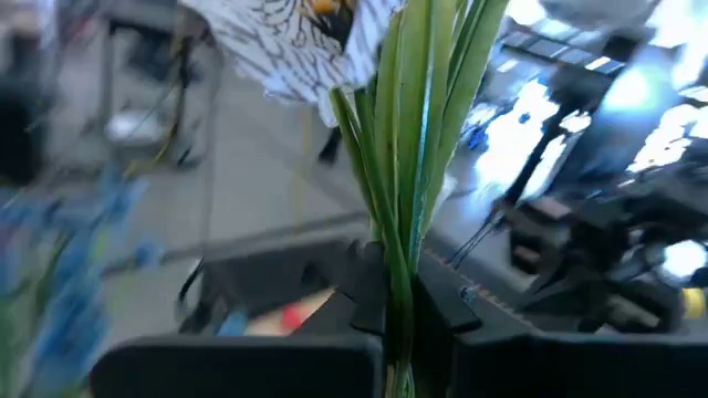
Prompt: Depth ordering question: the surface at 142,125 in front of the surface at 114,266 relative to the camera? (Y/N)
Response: N.

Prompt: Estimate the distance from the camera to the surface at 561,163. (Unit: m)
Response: 1.05 m.

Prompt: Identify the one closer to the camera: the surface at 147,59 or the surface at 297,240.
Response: The surface at 297,240.

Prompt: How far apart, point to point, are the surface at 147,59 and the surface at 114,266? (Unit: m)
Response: 1.94 m.

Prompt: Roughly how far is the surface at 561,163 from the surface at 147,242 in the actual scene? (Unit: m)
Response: 1.97 m.

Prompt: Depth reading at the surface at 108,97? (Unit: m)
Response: 2.78 m.

